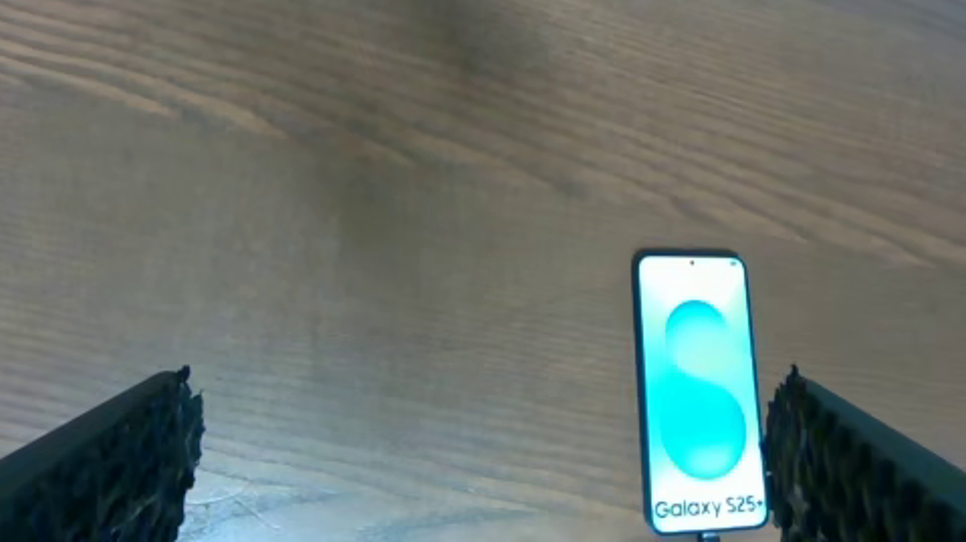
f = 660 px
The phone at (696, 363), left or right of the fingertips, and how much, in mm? right: 124 mm
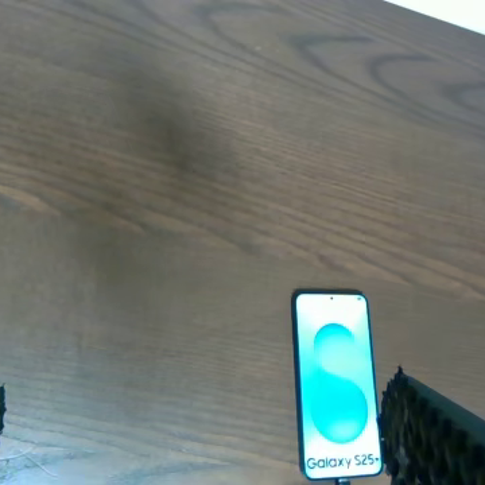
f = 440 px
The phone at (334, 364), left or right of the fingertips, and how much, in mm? right: 124 mm
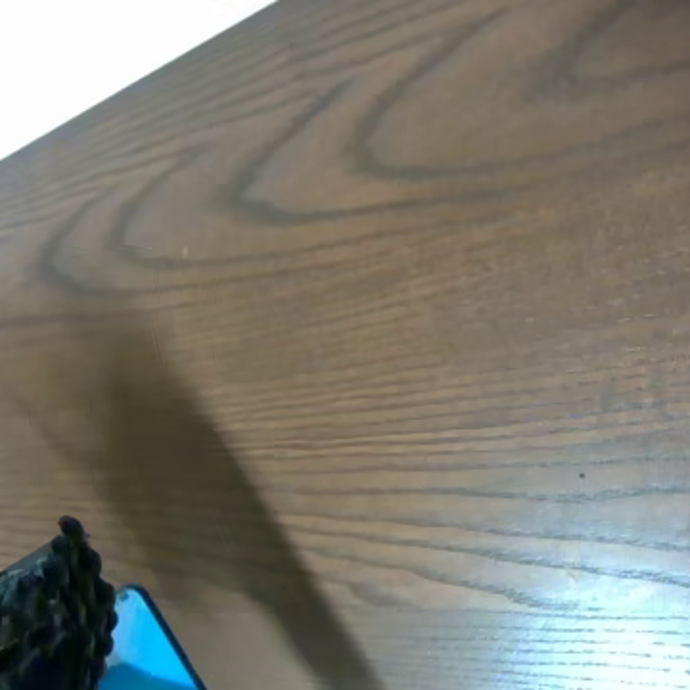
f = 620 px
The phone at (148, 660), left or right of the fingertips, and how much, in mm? left: 120 mm
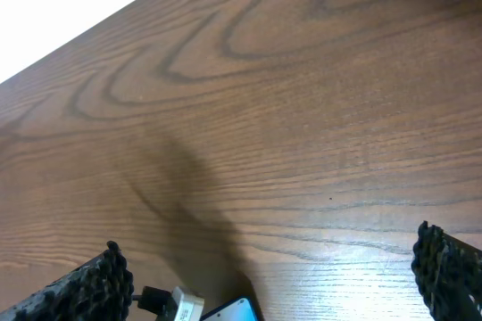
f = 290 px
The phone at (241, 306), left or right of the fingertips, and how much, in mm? left: 23 mm
